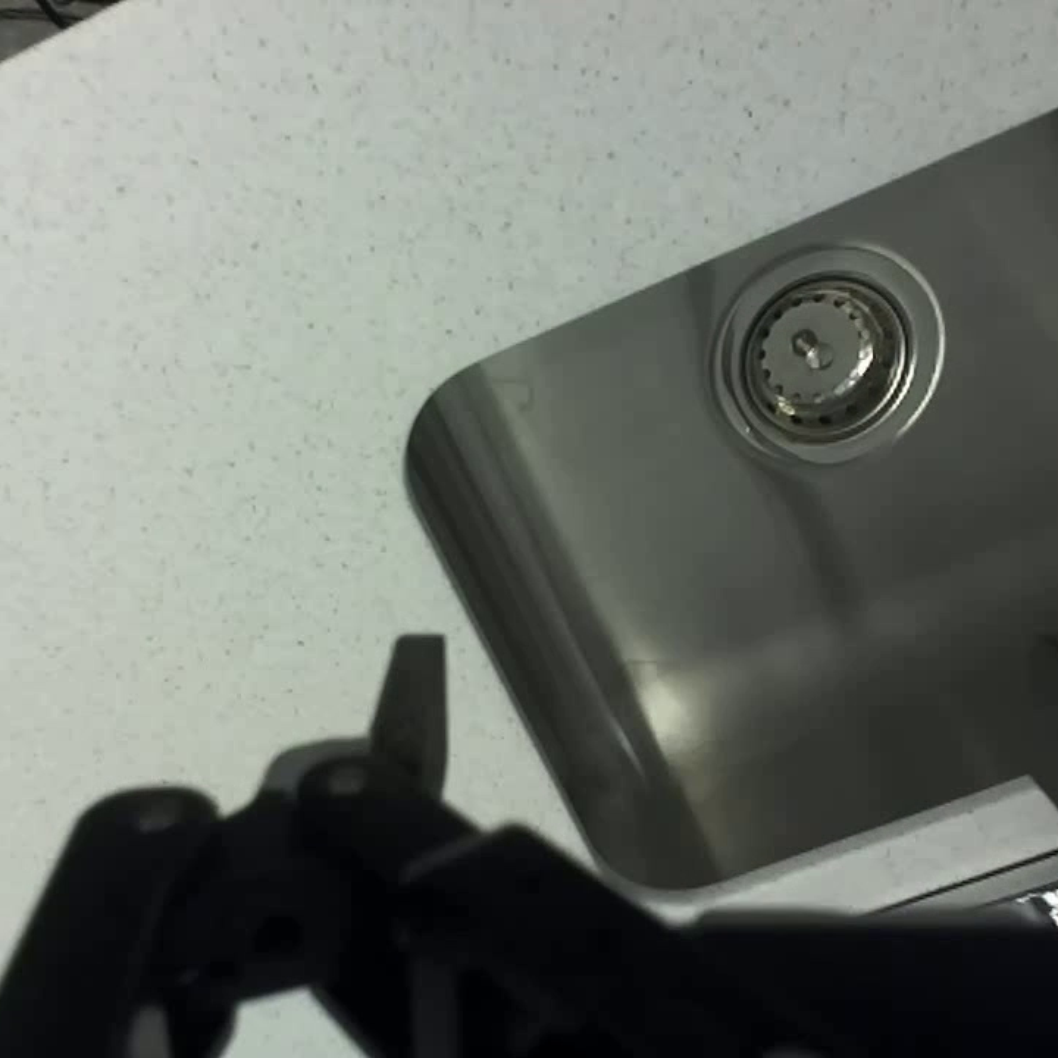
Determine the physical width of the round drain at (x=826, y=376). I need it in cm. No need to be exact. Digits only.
11

